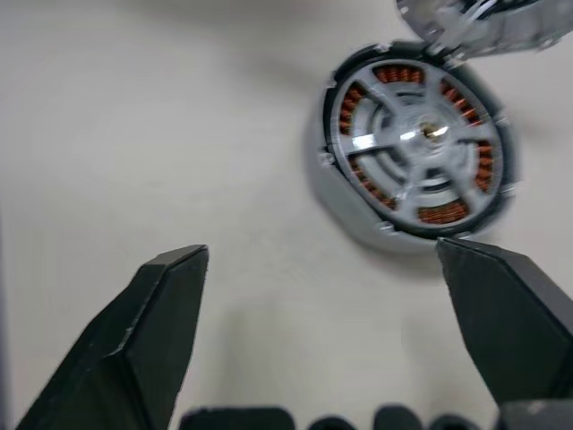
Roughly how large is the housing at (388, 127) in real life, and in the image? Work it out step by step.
Real span ≈ 9.2 cm
Endpoints: (337, 70), (482, 232)
Span in the image = √((482 − 337)² + (232 − 70)²) = 217 px
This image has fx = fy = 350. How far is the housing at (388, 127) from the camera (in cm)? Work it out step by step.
Distance from the camera = focal length × real span / span in the image = 350 × 9.2 / 217 = 14.8 cm
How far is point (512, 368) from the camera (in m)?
0.070
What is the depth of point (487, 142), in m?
0.162
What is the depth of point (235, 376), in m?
0.130
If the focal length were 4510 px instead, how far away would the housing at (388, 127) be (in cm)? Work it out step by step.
Distance from the camera = focal length × real span / span in the image = 4510 × 9.2 / 217 = 191.2 cm
